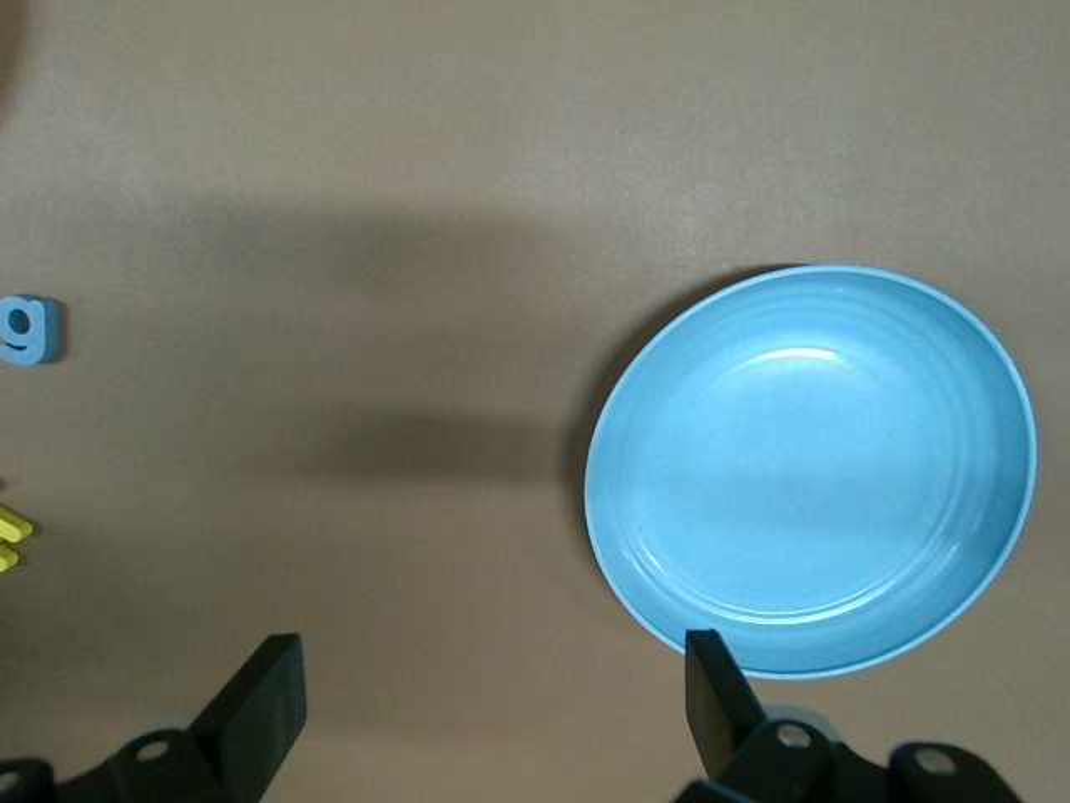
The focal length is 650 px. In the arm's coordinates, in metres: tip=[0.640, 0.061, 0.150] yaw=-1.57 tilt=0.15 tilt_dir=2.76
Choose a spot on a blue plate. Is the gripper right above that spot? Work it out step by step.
Blue plate: pixel (811, 464)
Spot straight below the gripper: (529, 447)
Error right in the image ≈ 0.134 m
Error up in the image ≈ -0.007 m
Image right, in the arm's axes = (cos(yaw), sin(yaw)) = (cos(-1.57), sin(-1.57)) = (0.001, -1.000)
Image up, in the arm's axes = (-sin(yaw), cos(yaw)) = (1.000, 0.001)
Move = error right × image right + error up × image up = 0.134 × (0.001, -1.000) + (-0.007) × (1.000, 0.001) = (-0.007, -0.134) m
Goal = tip + move = (0.640, 0.061) + (-0.007, -0.134) = (0.633, -0.073) m
Distance to move = √((-0.007)² + (-0.134)²) = 0.134 m
Lined up (within 0.02 m)? 0.134 ≥ 0.02, so no
